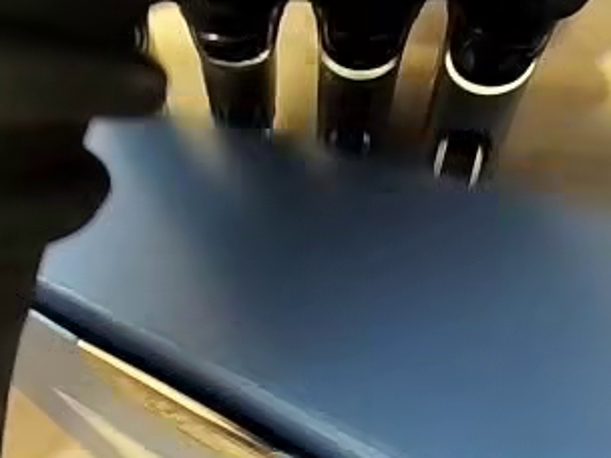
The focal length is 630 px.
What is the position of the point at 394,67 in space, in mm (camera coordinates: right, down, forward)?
(18, -33, 144)

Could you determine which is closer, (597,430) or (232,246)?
(597,430)

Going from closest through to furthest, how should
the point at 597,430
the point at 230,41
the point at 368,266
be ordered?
1. the point at 597,430
2. the point at 368,266
3. the point at 230,41

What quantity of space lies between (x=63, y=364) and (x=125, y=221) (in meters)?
0.033

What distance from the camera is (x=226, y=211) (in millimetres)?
136

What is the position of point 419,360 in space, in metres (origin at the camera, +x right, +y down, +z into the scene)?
(0.018, 0.021, 0.102)

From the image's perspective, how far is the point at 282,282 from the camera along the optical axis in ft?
0.383

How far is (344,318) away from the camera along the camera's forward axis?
10.9cm

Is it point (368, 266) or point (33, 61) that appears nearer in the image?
point (33, 61)

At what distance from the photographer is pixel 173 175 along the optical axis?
0.476 feet

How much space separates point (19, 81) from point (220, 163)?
3.85 inches

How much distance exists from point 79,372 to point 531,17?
105 millimetres

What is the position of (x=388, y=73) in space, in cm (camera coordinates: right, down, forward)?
(1.7, -3.2, 14.5)

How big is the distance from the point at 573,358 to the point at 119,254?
0.081 m

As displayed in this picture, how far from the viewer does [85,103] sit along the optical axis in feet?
0.203

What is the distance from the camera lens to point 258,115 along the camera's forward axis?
0.164 m

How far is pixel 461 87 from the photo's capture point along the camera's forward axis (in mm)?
143

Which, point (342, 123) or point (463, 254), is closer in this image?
point (463, 254)

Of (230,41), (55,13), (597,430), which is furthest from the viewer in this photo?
(230,41)

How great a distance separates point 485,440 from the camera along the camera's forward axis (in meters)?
0.091

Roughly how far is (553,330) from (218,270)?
57 millimetres

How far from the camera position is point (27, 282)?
2.59 inches

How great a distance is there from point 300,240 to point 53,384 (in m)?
0.066
